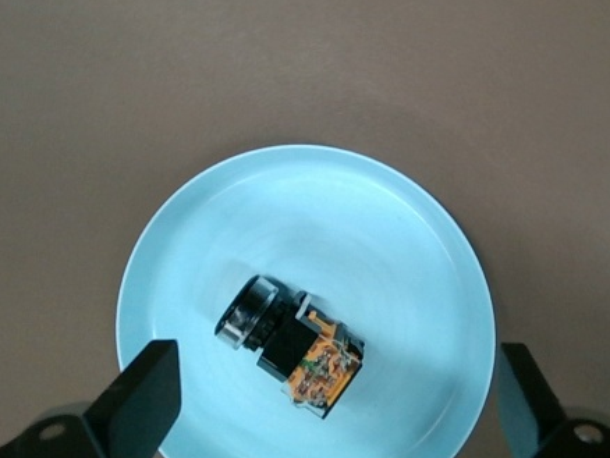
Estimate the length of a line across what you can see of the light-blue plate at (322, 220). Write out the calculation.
Physical size ≈ 18.7 cm
Edges: (117, 320), (493, 320)
Size in the image = 493 − 117 = 376 px
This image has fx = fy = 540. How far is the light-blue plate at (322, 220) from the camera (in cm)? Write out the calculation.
Distance = focal length × physical size ÷ size in the image = 540 × 18.7 ÷ 376 = 26.9 cm
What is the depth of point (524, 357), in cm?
13.8
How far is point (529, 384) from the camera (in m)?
0.124
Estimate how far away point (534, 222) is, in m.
0.272
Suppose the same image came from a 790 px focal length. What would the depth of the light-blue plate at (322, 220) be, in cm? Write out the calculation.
Distance = focal length × physical size ÷ size in the image = 790 × 18.7 ÷ 376 = 39.3 cm
